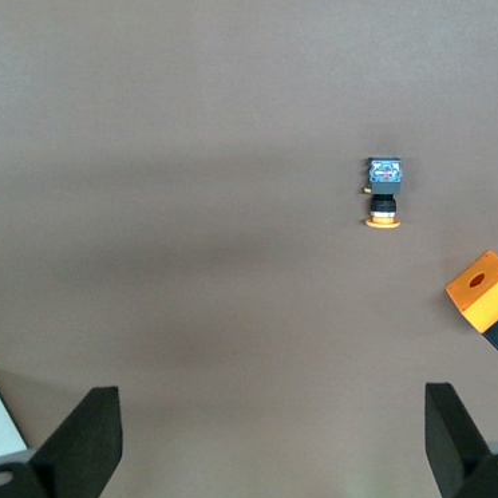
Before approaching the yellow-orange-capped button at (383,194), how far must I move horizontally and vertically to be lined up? It needs 100 millimetres right and 23 millimetres up.
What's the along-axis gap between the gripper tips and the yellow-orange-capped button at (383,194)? About 419 millimetres, forward only.
